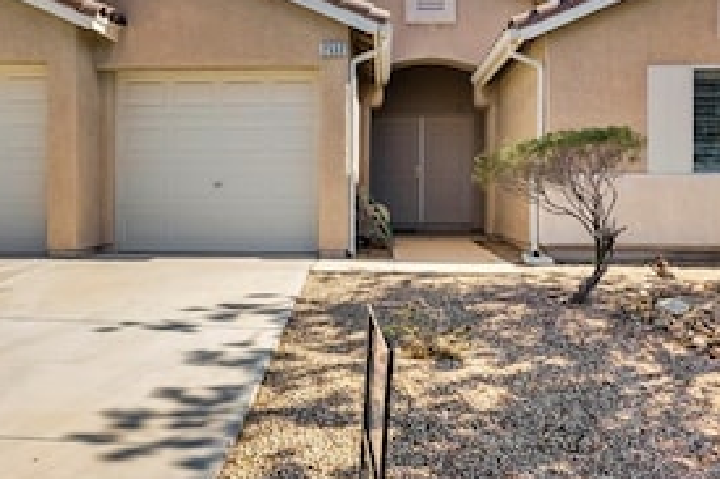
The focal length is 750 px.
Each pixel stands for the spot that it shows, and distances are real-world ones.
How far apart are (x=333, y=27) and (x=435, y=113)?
7.64m

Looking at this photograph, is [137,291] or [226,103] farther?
[226,103]

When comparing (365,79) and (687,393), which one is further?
(365,79)

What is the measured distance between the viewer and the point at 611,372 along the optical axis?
538cm

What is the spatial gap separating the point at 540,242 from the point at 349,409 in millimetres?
7357

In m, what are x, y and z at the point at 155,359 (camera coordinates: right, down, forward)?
(-1.51, 0.88, 5.51)

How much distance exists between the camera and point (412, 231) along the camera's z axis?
17.4 metres

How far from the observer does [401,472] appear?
386 centimetres

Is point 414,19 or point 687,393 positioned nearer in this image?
point 687,393

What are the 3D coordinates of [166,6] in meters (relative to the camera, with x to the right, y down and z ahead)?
(-2.81, -3.37, 10.61)

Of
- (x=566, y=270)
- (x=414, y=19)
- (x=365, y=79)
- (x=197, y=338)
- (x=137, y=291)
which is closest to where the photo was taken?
(x=197, y=338)

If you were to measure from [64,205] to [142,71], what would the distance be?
2.28m

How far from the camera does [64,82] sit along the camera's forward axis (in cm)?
999

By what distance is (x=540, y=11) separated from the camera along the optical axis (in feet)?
36.3

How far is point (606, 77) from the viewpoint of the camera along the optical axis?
11102 mm

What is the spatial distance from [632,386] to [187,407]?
293 cm

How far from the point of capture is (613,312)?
6.95 metres

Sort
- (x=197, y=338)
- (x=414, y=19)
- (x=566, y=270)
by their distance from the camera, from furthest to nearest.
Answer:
(x=414, y=19), (x=566, y=270), (x=197, y=338)

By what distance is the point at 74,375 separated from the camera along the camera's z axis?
511cm

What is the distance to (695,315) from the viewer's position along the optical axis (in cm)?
652

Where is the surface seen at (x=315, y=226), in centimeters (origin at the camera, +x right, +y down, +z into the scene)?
(-66, -21, 1084)

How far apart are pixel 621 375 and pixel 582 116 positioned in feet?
21.6

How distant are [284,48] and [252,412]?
22.8ft
